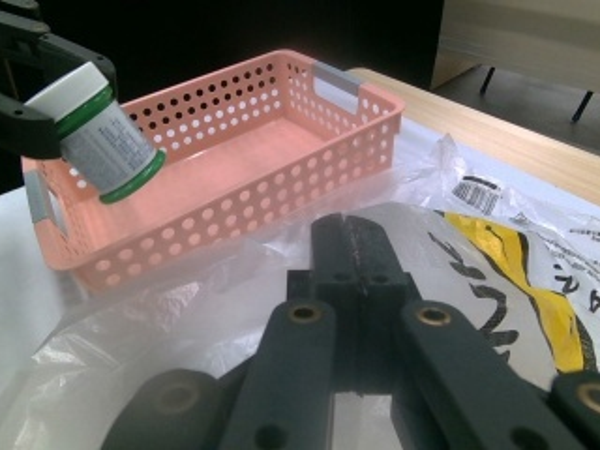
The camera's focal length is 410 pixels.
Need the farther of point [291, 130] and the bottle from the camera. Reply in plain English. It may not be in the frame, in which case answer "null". Point [291, 130] is the farther one.
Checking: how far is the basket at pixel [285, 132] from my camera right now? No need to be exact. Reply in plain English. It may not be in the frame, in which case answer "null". 493 mm, roughly.
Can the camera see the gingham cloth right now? No.
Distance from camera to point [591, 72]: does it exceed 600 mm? Yes.
